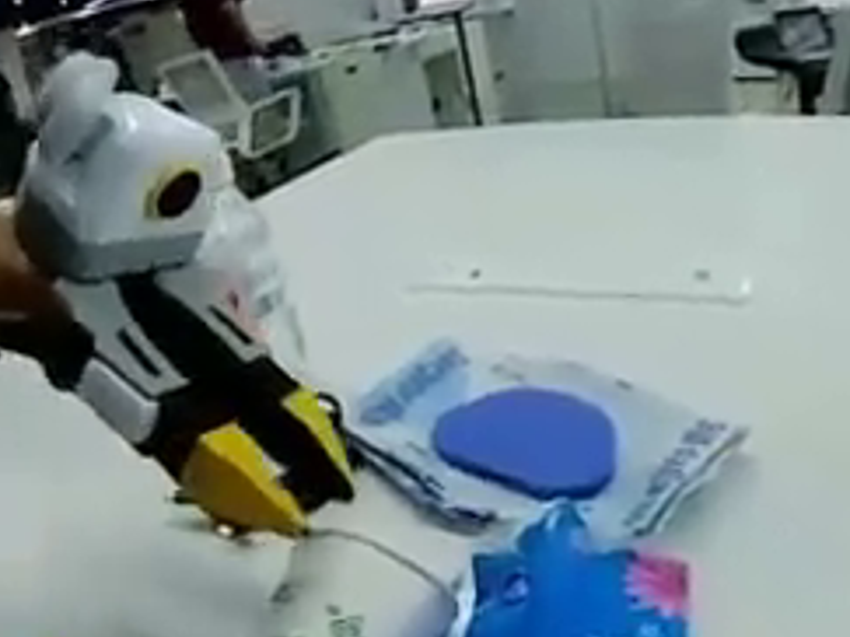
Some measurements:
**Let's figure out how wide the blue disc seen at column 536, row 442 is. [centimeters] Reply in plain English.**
A grasp on the blue disc seen at column 536, row 442 requires a jaw opening of about 10.1 centimeters.

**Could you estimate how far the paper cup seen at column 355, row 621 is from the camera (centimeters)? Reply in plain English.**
The paper cup seen at column 355, row 621 has a depth from the camera of 25.3 centimeters.

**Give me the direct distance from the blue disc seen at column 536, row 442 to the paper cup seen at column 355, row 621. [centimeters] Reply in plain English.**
Measured point to point, the blue disc seen at column 536, row 442 and the paper cup seen at column 355, row 621 are 17.5 centimeters apart.

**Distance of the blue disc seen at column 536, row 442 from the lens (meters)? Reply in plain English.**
The blue disc seen at column 536, row 442 lies at roughly 0.404 meters from the camera.

